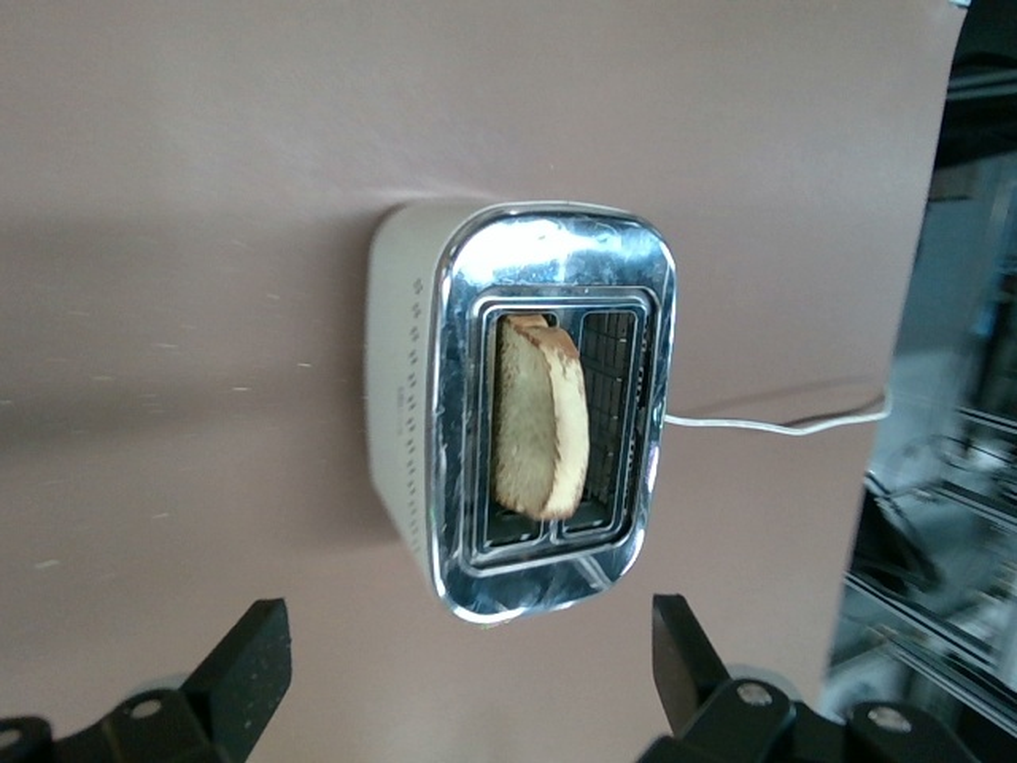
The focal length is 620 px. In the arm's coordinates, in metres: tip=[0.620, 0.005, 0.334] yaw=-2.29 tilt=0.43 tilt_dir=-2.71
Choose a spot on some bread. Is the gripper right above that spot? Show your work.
Bread: at (542, 422)
Spot straight below the gripper: (317, 349)
Gap right in the image ≈ 0.081 m
Gap up in the image ≈ 0.000 m
Image right, in the arm's axes = (cos(yaw), sin(yaw)) = (cos(-2.29), sin(-2.29)) = (-0.659, -0.752)
Image up, in the arm's axes = (-sin(yaw), cos(yaw)) = (0.752, -0.659)
Move = gap right · image right + gap up · image up = 0.081 · (-0.659, -0.752) + 0.000 · (0.752, -0.659) = (-0.053, -0.061) m
Target = tip + move = (0.620, 0.005) + (-0.053, -0.061) = (0.567, -0.056) m
Distance to move = √((-0.053)² + (-0.061)²) = 0.081 m
Lined up (within 0.02 m)? 0.081 ≥ 0.02, so no
